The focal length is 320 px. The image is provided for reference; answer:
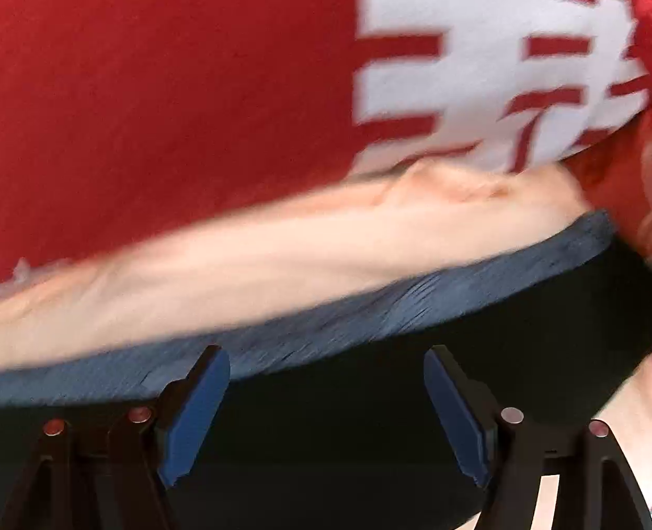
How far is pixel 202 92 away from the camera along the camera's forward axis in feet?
0.45

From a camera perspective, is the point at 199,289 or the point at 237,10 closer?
the point at 237,10

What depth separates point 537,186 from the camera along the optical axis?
275mm

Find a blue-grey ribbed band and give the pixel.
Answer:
(376, 310)

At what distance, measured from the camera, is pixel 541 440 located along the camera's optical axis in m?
0.06

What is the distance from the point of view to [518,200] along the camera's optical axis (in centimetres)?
27.5

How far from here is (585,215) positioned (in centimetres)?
24.9

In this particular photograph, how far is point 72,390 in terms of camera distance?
177 mm

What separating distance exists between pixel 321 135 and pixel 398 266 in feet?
0.36

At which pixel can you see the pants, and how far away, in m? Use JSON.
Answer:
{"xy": [559, 326], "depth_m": 0.220}

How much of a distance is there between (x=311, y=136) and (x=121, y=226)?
0.14 m

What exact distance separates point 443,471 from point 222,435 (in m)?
0.15

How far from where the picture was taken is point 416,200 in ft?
0.82

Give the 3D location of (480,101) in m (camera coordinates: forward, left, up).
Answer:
(0.187, -0.108, 0.114)

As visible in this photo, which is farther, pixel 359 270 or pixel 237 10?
pixel 359 270

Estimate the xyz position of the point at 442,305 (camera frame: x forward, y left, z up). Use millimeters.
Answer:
(217, -82, -29)

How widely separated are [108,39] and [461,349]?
11.04 inches

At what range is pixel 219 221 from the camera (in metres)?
0.23

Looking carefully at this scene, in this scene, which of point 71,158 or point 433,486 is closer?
point 71,158
